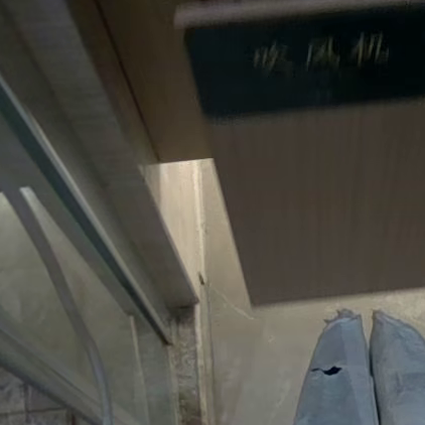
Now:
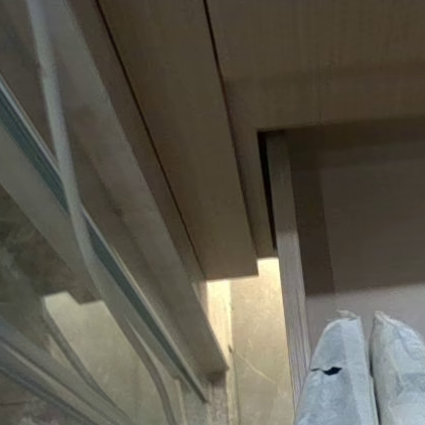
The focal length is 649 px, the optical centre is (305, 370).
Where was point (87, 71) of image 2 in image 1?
out of view
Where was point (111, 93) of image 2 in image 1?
out of view
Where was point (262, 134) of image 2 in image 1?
out of view
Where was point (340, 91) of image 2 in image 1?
out of view
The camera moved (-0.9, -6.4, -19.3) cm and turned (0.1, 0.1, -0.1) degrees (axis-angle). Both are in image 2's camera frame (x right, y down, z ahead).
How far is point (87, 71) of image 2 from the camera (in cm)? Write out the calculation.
Match in image 1: out of view, so can't triangulate
Depth by eye ≈ 34.3 cm
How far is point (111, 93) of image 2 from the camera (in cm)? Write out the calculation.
Match in image 1: out of view, so can't triangulate
Depth by eye ≈ 37.5 cm
